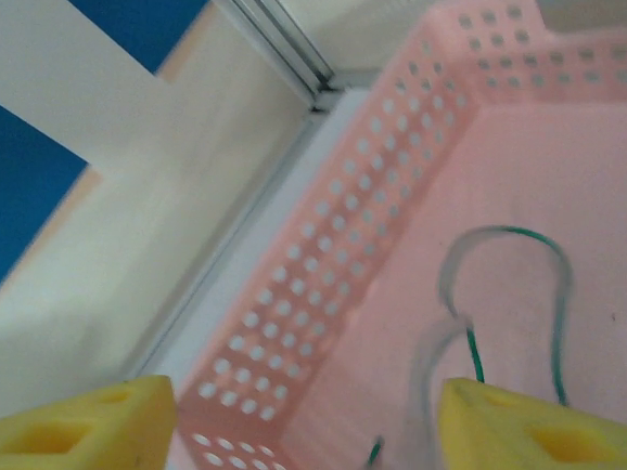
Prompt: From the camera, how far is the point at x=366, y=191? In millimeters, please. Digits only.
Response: 258

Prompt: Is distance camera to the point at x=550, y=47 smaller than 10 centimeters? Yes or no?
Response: no

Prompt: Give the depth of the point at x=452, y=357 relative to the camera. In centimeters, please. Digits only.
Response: 22.2

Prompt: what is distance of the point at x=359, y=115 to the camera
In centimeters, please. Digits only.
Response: 24.7

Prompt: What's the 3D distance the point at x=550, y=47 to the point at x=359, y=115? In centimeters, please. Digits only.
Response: 10.7

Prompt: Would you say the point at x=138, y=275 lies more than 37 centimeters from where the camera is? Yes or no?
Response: yes

